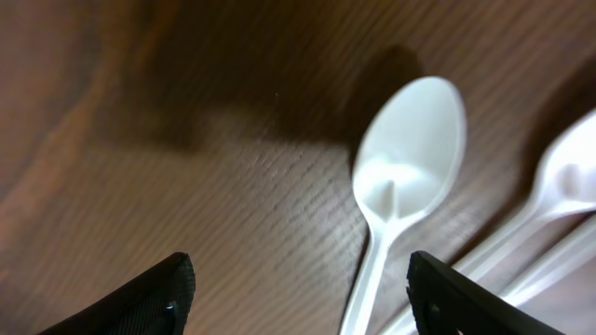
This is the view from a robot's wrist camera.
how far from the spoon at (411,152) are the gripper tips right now 6.8 cm.
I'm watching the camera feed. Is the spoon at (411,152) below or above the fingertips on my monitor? Above.
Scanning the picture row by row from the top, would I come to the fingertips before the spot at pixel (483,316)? Yes.
